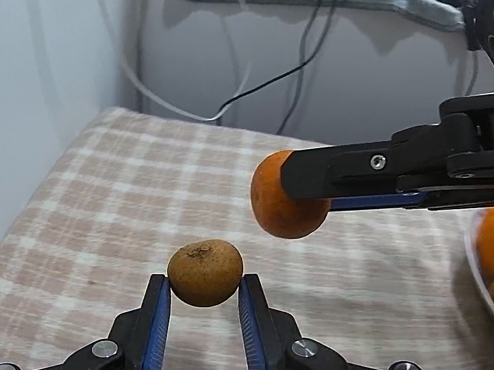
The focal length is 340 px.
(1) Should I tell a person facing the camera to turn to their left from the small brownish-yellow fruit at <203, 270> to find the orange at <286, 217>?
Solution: yes
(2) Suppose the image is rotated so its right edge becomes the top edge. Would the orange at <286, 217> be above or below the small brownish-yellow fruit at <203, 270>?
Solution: above
